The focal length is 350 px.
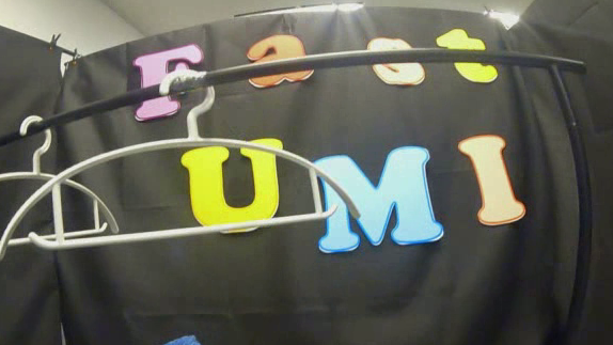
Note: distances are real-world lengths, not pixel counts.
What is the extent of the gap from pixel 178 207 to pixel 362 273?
0.599 metres

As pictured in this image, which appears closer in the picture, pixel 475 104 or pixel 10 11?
pixel 475 104

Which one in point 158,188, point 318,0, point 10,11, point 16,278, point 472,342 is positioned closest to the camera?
point 16,278

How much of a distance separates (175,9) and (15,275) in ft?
8.298

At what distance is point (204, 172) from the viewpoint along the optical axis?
105.3 centimetres

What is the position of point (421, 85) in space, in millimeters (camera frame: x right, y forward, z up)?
(399, 1083, 335)

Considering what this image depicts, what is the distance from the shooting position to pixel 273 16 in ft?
3.950

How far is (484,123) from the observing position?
40.16 inches

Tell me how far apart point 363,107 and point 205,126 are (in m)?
0.523

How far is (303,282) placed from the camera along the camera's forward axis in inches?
33.98

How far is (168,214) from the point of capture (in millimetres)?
1007

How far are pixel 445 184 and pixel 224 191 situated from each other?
67.9 cm

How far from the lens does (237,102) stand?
1.124m

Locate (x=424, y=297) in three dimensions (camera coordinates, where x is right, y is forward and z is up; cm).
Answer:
(35.2, 86.8, -37.0)

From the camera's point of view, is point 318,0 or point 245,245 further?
point 318,0

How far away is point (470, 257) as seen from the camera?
901 millimetres

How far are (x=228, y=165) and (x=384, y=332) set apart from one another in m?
0.738

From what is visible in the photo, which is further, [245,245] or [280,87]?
[280,87]

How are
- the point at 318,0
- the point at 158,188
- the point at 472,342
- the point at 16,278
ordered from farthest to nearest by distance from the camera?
the point at 318,0
the point at 158,188
the point at 472,342
the point at 16,278

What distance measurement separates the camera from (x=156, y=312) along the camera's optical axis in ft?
2.794

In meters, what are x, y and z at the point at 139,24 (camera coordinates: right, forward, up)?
(-1.292, 2.447, 1.523)

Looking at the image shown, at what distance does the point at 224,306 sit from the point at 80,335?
21.79 inches

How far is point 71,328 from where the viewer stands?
829mm
